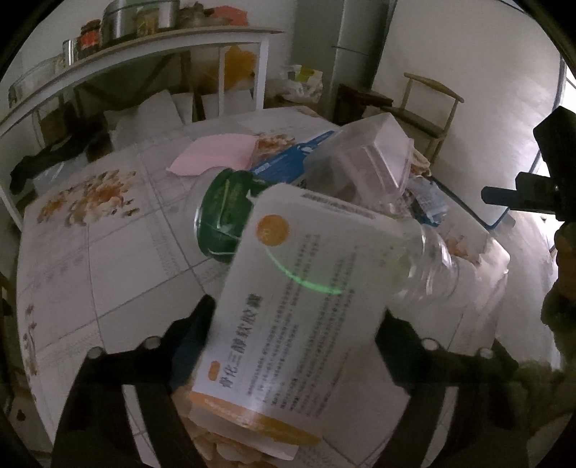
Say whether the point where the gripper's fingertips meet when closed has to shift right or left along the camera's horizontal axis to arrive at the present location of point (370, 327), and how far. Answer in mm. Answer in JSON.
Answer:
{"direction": "right", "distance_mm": 35}

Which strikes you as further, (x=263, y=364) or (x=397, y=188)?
(x=397, y=188)

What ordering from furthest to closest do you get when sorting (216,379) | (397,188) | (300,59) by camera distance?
(300,59) → (397,188) → (216,379)

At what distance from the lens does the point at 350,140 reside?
0.193 m

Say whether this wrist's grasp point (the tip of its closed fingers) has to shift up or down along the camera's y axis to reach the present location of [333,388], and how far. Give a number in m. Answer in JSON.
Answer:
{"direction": "down", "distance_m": 0.026}

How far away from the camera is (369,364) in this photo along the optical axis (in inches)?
5.27

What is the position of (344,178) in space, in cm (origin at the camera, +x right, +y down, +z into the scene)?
(5.3, -6.1, 19.4)

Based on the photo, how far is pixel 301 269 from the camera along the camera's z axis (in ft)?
0.298

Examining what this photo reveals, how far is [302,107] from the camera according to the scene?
1.686 feet

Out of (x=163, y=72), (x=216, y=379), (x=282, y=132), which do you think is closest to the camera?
(x=216, y=379)

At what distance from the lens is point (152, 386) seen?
0.161ft

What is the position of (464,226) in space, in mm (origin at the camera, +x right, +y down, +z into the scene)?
(266, -27, 258)

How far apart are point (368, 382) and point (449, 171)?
1.672 meters

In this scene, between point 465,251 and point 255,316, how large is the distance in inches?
11.02

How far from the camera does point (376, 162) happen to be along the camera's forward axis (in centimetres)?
17.4

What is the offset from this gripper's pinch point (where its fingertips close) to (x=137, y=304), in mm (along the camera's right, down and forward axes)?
(-118, 13, 12)

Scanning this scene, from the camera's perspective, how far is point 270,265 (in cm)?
9.3

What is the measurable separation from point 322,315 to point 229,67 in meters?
1.650

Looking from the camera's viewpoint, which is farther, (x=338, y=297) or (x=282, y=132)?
(x=282, y=132)

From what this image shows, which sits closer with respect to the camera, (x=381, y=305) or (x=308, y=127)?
(x=381, y=305)

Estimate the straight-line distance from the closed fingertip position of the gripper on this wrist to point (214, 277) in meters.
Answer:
0.066

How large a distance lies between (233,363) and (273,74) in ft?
7.236

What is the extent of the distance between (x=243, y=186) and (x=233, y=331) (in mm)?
87

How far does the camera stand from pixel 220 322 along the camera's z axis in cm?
9.0

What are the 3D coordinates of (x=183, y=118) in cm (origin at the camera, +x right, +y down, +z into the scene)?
(-56.7, -68.9, 98.6)

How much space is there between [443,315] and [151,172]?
386 millimetres

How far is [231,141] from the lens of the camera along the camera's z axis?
0.886 feet
